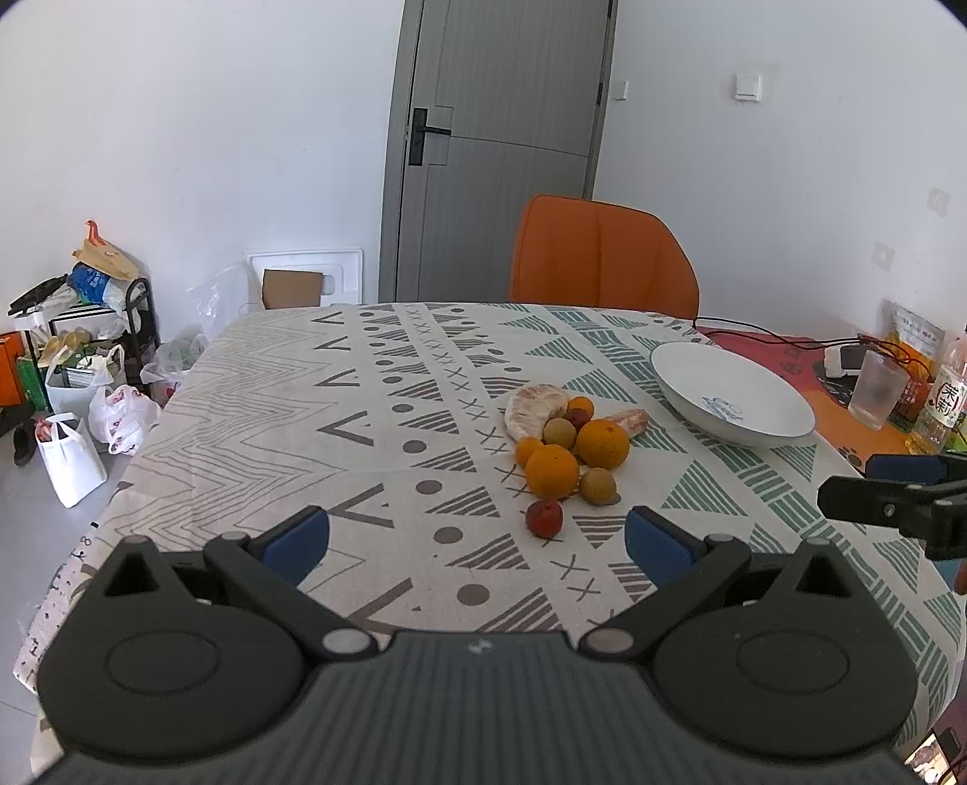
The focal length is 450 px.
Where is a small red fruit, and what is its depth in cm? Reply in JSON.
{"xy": [545, 516], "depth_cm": 27.8}
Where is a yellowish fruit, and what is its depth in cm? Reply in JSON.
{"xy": [599, 489], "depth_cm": 30.6}
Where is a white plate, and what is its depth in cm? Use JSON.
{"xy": [720, 390], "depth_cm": 48.5}
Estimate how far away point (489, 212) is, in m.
1.730
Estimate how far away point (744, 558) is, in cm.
7.8
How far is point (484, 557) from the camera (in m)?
0.262
